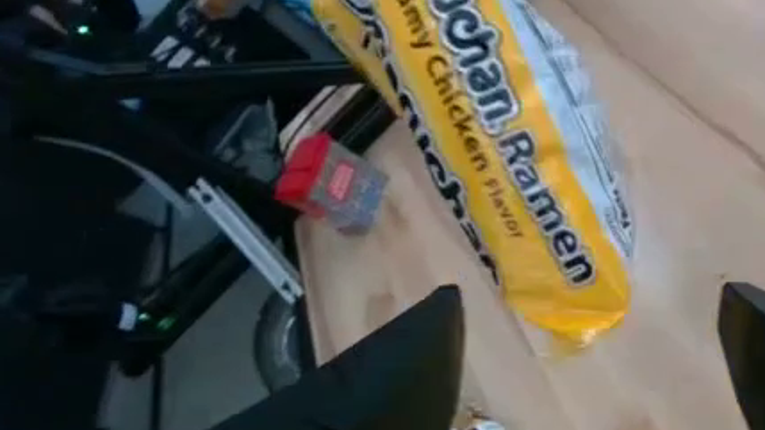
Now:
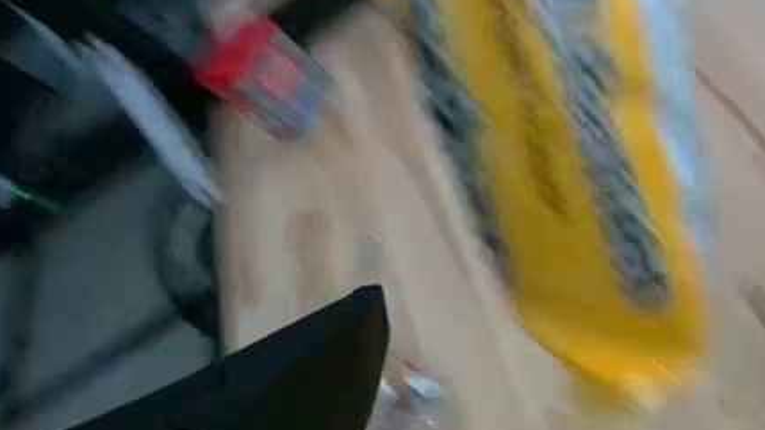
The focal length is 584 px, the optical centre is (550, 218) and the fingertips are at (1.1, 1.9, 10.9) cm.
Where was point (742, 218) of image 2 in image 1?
[751, 233]
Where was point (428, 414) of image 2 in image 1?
out of view
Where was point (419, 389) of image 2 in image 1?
out of view
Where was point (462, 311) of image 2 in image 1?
[518, 360]
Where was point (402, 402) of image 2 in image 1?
out of view
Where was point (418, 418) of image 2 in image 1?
out of view
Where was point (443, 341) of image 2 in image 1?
[504, 389]
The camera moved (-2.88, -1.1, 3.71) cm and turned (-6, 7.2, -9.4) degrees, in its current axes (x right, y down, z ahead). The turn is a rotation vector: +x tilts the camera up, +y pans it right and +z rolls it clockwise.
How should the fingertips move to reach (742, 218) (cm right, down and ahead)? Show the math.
Match in image 1: (751, 233)
Lens distortion: small
Without the rotation = (751, 233) rotated by (6, -7.2, 9.4) degrees = (672, 198)
Parallax in x = 672 − 742 = -70 px
Pixels from centre = 672 − 550 = 122 px
Depth = (focal length × move right − pixels from centre × move ahead) ÷ parallax = (584 × (-2.88) − 122 × 3.71) ÷ (-70) = (-1681.92 − 452.62) ÷ (-70) = -2134.54 ÷ (-70) = 30.5 cm
Right of the camera = (x − centre x) × depth ÷ focal length = (742 − 550) × 30.5 ÷ 584 = 10.0 cm
Down from the camera = (y − centre y) × depth ÷ focal length = (218 − 218) × 30.5 ÷ 584 = 0.0 cm
Offset = (right, down, depth) − fingertips = (10.0, 0.0, 30.5) − (1.1, 1.9, 10.9) = (8.9, -1.9, 19.6) cm
Would the fingertips close on that exact spot? no
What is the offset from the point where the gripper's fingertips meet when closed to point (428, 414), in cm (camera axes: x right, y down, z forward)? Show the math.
Match in image 1: out of view, so can't triangulate
Depth by eye ≈ 30.1 cm
Right of the camera = (x − centre x) × depth ÷ focal length = (428 − 550) × 30.1 ÷ 584 = -6.3 cm
Down from the camera = (y − centre y) × depth ÷ focal length = (414 − 218) × 30.1 ÷ 584 = 10.1 cm
Offset = (right, down, depth) − fingertips = (-6.3, 10.1, 30.1) − (1.1, 1.9, 10.9) = (-7.4, 8.2, 19.2) cm
Would the fingertips close on that exact spot? no
